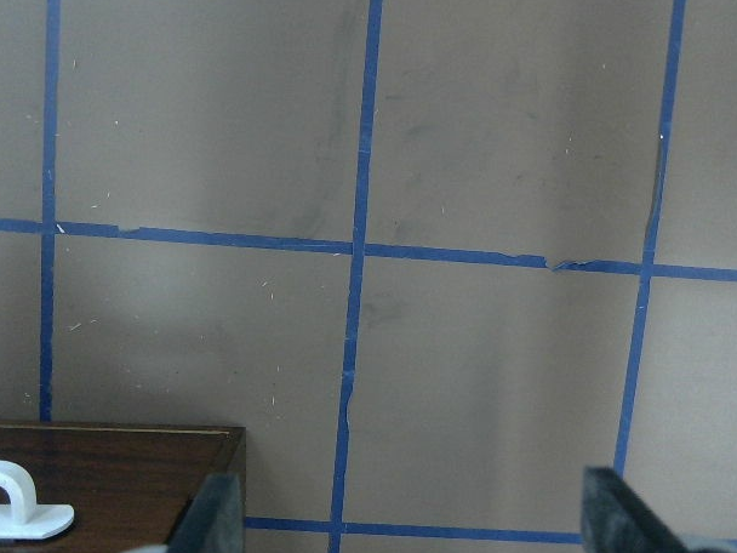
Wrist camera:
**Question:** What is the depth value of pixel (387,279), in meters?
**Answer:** ~0.459 m

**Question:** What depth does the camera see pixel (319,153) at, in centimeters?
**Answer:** ~44.5 cm

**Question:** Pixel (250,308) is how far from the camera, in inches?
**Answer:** ~18.0 in

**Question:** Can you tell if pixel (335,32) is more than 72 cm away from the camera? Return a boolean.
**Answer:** false

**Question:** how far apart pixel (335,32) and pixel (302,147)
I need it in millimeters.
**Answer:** ~92 mm

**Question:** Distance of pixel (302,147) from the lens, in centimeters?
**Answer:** ~44.3 cm

